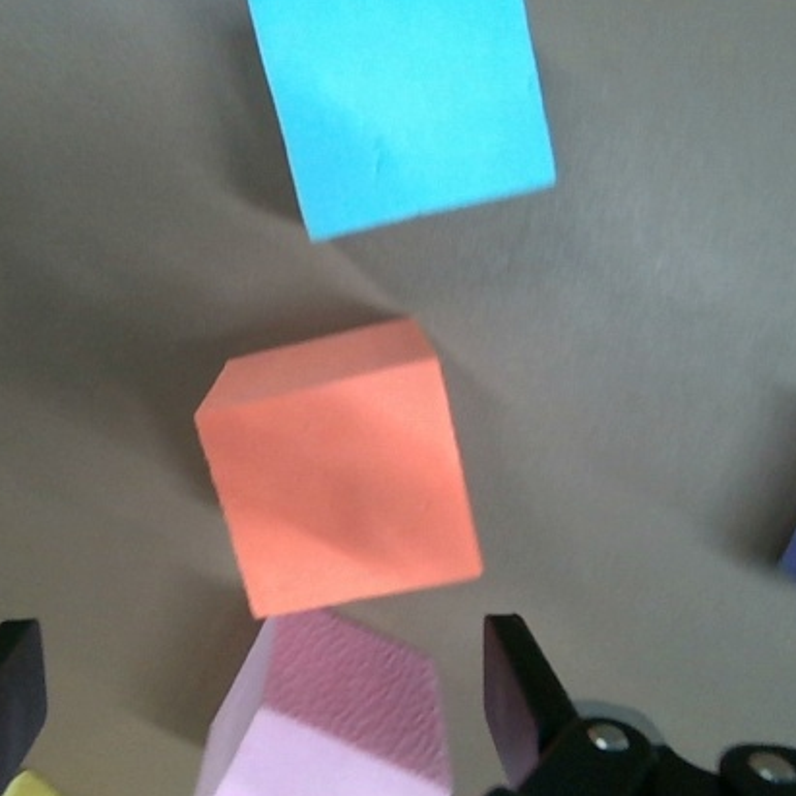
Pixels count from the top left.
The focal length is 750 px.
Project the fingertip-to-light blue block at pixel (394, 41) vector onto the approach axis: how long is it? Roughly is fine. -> About 17 millimetres.
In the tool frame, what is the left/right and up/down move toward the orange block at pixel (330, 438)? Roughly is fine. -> You'd go 15 millimetres to the right and 37 millimetres up.
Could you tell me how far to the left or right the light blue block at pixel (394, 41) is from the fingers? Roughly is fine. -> Probably 29 millimetres to the right.
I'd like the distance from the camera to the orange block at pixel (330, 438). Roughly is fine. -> 183 millimetres.
